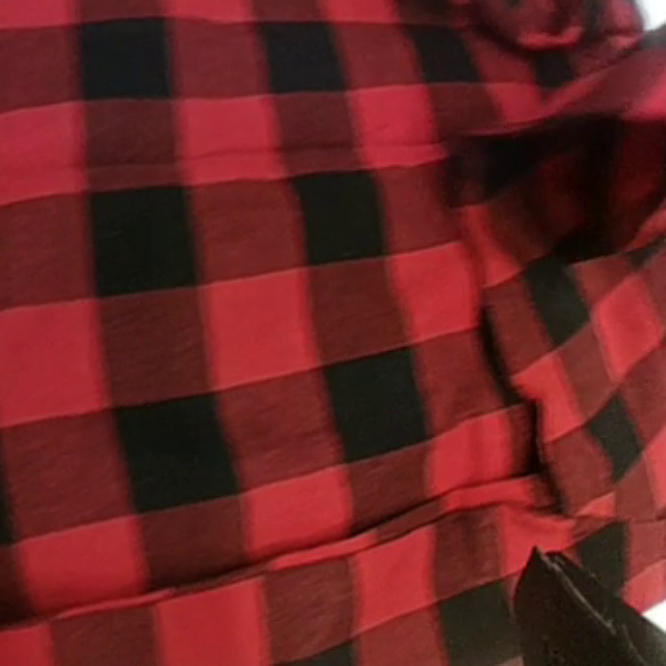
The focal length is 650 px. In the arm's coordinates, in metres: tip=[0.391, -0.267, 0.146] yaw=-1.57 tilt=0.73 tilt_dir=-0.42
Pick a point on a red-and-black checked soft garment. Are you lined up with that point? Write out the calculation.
Red-and-black checked soft garment: at (239, 285)
Spot straight below the gripper: (125, 501)
Gap right in the image ≈ 0.043 m
Gap up in the image ≈ 0.078 m
Image right, in the arm's axes = (cos(yaw), sin(yaw)) = (cos(-1.57), sin(-1.57)) = (0.001, -1.000)
Image up, in the arm's axes = (-sin(yaw), cos(yaw)) = (1.000, 0.001)
Move = gap right × image right + gap up × image up = 0.043 × (0.001, -1.000) + 0.078 × (1.000, 0.001) = (0.078, -0.043) m
Goal = tip + move = (0.391, -0.267) + (0.078, -0.043) = (0.469, -0.310) m
Length of the move = √(0.078² + (-0.043)²) = 0.089 m
Lined up (within 0.02 m)? 0.089 ≥ 0.02, so no
